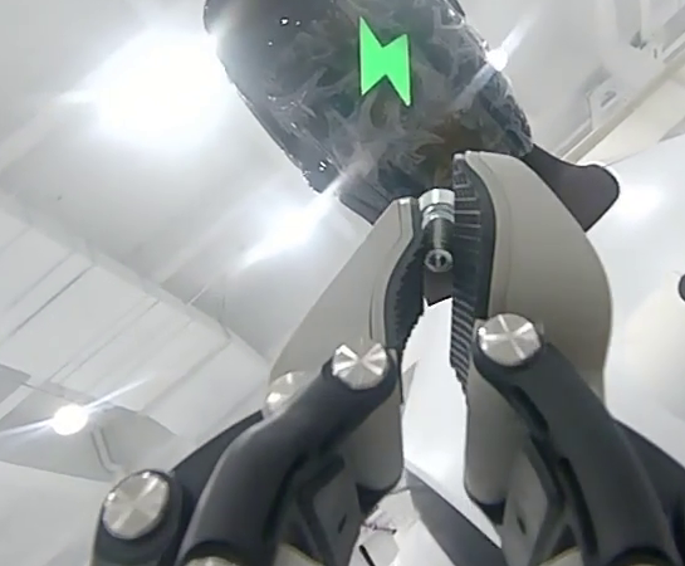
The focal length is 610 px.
<question>How far apart, point to point, are pixel <98, 377> and pixel <469, 71>?
1. 2.71 meters
2. 6.24 meters
3. 4.11 meters
4. 1.78 meters</question>
<answer>3. 4.11 meters</answer>
<question>Pixel <53, 447> and pixel <539, 400>: which one is nearer to the camera?
1. pixel <53, 447>
2. pixel <539, 400></question>
<answer>2. pixel <539, 400></answer>
<question>If I drew a straight line from pixel <3, 551> to pixel <53, 447>, how long would it be?
1. 0.92 meters
2. 0.58 meters</question>
<answer>1. 0.92 meters</answer>
<question>I want to know how far pixel <370, 43> is from pixel <539, 400>.
1. 0.58 meters
2. 0.32 meters
3. 0.18 meters</question>
<answer>2. 0.32 meters</answer>
